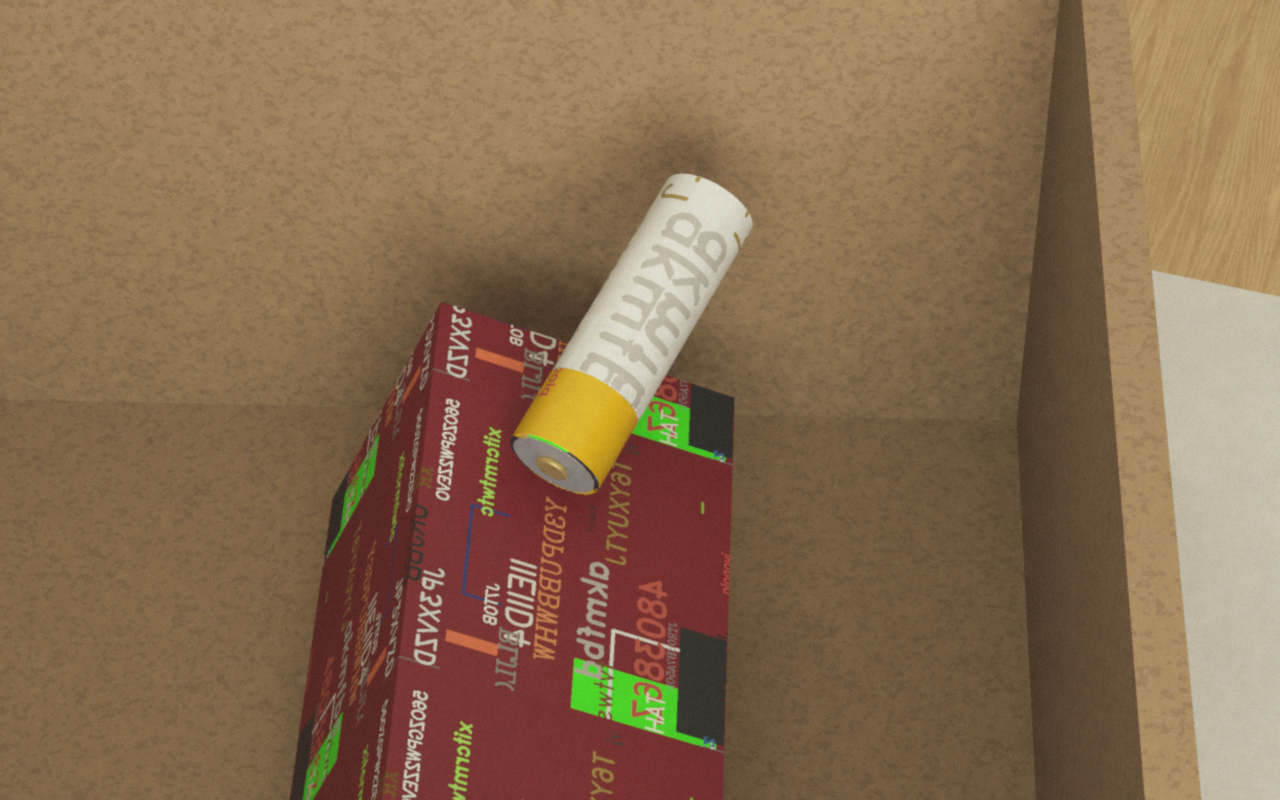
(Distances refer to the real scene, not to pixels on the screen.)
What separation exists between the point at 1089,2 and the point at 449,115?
0.520ft

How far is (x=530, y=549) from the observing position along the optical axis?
0.671 meters

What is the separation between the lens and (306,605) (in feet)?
2.527

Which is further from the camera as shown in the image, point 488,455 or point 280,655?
point 280,655

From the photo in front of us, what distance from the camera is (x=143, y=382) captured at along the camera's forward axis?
2.661ft

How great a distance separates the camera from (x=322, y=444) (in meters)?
0.806

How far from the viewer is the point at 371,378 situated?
2.646 feet

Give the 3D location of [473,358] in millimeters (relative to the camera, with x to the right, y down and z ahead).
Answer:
(-36, -9, 700)

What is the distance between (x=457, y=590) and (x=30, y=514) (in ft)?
0.574

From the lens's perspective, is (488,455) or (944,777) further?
(944,777)

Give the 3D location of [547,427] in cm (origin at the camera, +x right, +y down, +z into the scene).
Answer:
(-1.9, 0.6, 66.8)

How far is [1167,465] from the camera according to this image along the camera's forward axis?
0.572 metres

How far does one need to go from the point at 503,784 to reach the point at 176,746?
0.138m

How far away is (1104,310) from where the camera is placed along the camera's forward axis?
0.602 meters

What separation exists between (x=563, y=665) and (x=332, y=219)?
0.519ft

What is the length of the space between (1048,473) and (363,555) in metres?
0.150

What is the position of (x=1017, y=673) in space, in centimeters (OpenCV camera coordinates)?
(8.7, 6.3, 75.3)

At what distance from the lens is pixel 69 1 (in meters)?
0.722

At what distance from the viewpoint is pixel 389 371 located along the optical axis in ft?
2.639

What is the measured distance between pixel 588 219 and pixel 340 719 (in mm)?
150
